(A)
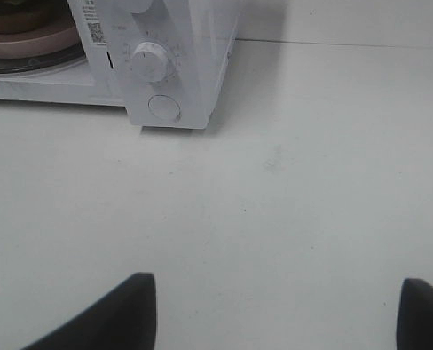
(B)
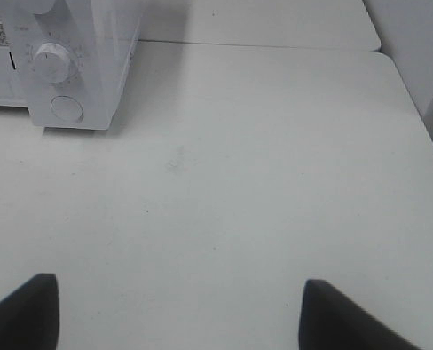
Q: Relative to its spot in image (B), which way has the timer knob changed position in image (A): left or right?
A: right
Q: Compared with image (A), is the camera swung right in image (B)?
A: yes
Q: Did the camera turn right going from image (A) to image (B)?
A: yes
